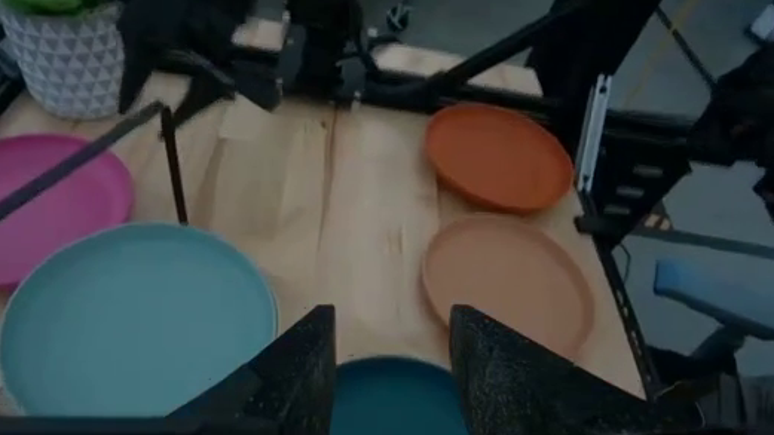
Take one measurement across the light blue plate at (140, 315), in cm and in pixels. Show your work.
Real span ≈ 18.5 cm
Opposite edges: (5, 320), (275, 320)
Apparent span = 275 − 5 = 270 px
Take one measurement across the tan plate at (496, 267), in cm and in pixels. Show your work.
Real span ≈ 18.7 cm
Opposite edges: (424, 254), (591, 303)
Apparent span = √((591 − 424)² + (303 − 254)²) = 174 px
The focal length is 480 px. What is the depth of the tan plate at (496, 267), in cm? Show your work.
Depth = focal length × real span ÷ apparent span = 480 × 18.7 ÷ 174 = 51.6 cm
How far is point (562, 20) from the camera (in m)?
0.595
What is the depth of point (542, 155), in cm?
65.9
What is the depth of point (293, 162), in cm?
59.4
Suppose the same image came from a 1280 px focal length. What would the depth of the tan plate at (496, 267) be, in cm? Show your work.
Depth = focal length × real span ÷ apparent span = 1280 × 18.7 ÷ 174 = 137.6 cm
